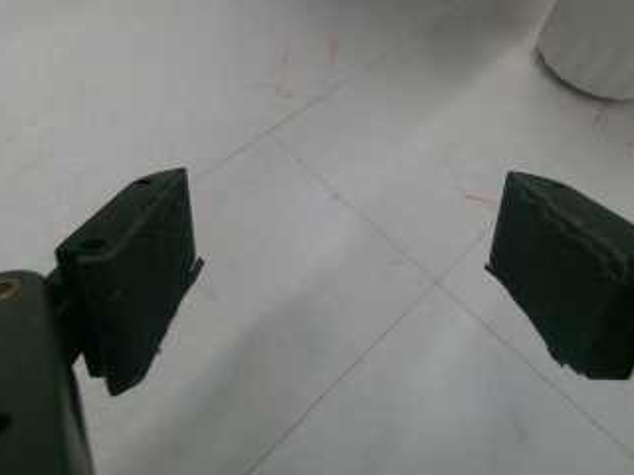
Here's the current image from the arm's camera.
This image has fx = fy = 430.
* **the surface at column 199, row 173 camera range:** 172 mm
* **camera-nearest of the surface at column 54, row 311 and the surface at column 14, row 436:** the surface at column 14, row 436
* **relative depth the surface at column 365, row 272 wrt the surface at column 100, row 278:** 84 mm
* **the surface at column 440, row 206 depth estimate:** 169 mm
* **the surface at column 458, row 24 distance from lens:** 220 mm
* **est. distance the surface at column 365, row 272 to the surface at column 458, row 24:** 149 mm
